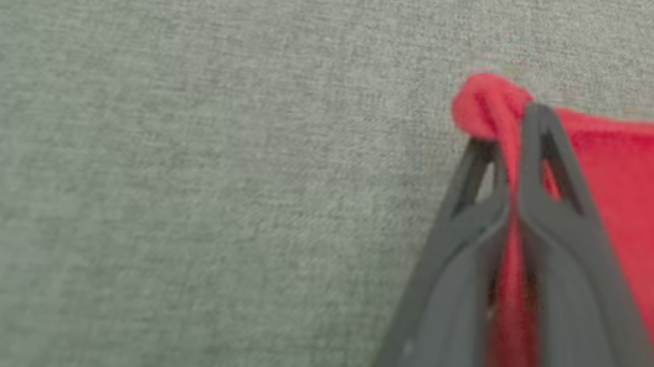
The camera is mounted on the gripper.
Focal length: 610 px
1. Is the surface at (565, 275) farther from the camera than the surface at (653, 47), or is it the other way around? Format: JSON
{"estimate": "surface at (653, 47)"}
2. From this vantage point, how far off is the surface at (235, 278) in cm? No need to be exact. Format: JSON
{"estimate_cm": 12}
3. How far is the surface at (256, 251) beyond the surface at (557, 259) as seen from the camera in cm? No need to be exact. Format: JSON
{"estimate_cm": 5}
4. Find the depth of the surface at (616, 331). [cm] No need to be exact. Format: JSON
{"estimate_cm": 6}
